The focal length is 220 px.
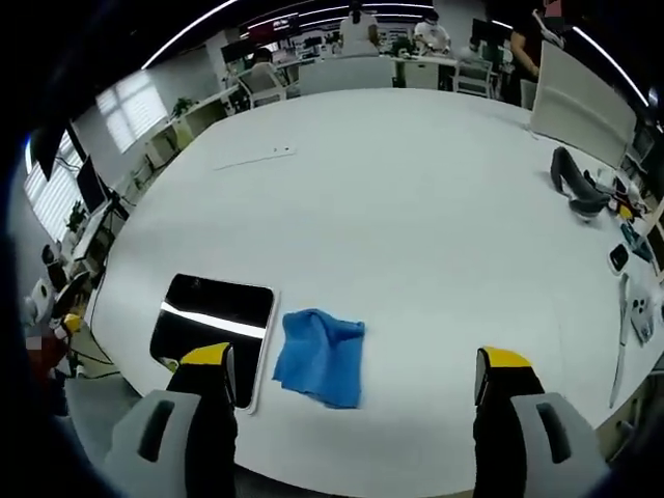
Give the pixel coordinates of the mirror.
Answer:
(213, 321)

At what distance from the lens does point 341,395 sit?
173 mm

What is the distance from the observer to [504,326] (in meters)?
0.195

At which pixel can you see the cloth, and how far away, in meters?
[323, 356], 0.188 meters

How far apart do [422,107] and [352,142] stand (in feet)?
1.115

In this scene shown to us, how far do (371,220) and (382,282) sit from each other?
0.100 meters

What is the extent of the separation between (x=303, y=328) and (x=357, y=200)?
0.693 feet

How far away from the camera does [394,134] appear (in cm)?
45.9

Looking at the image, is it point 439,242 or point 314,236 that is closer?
point 439,242

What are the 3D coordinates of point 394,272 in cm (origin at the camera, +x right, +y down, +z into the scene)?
(6.1, 2.4, 25.9)

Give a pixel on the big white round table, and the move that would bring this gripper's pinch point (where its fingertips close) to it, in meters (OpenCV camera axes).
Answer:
(415, 208), offset (0.096, -0.123, 0.186)

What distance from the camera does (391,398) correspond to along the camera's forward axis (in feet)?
0.583

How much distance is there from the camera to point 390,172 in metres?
0.370

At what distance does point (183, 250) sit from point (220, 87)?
5279mm

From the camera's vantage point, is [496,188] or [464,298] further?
[496,188]

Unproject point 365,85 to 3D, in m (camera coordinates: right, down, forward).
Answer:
(0.100, -0.783, 0.799)

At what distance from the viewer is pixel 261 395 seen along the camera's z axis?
19.0 centimetres

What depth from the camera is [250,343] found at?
22.2 centimetres

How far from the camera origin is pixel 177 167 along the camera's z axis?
62.3 cm

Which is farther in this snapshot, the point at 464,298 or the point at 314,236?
the point at 314,236
